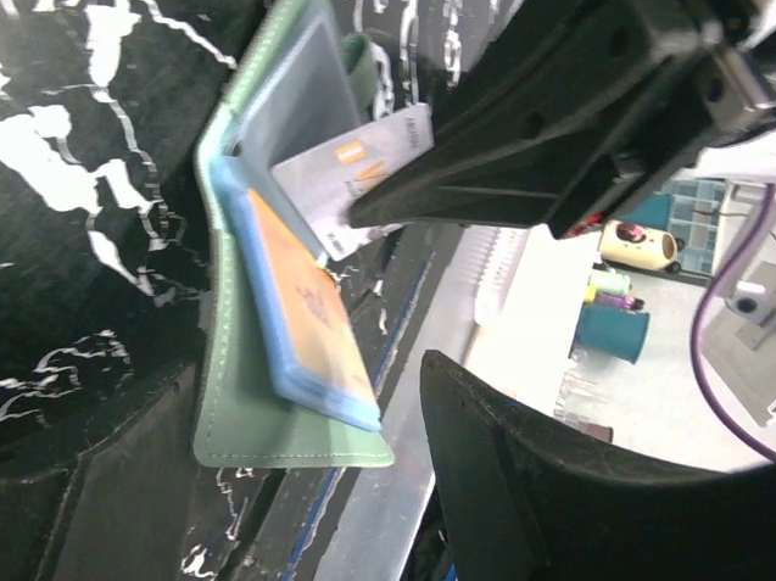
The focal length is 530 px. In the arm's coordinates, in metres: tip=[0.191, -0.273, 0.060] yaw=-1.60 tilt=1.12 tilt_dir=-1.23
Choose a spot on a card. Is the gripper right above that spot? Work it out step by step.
Card: at (329, 173)
Going straight down, the gripper lands at: (313, 356)
Offset right in the image ≈ 0.056 m
Offset up in the image ≈ 0.033 m
Image right, in the arm's axes = (cos(yaw), sin(yaw)) = (cos(-1.60), sin(-1.60)) = (-0.029, -1.000)
Image up, in the arm's axes = (-sin(yaw), cos(yaw)) = (1.000, -0.029)
Move = offset right · image right + offset up · image up = 0.056 · (-0.029, -1.000) + 0.033 · (1.000, -0.029) = (0.031, -0.057) m
Goal = tip + move = (0.191, -0.273) + (0.031, -0.057) = (0.222, -0.330) m
Length of the move = √(0.031² + (-0.057)²) = 0.065 m
Lined up (within 0.02 m)? 0.065 ≥ 0.02, so no
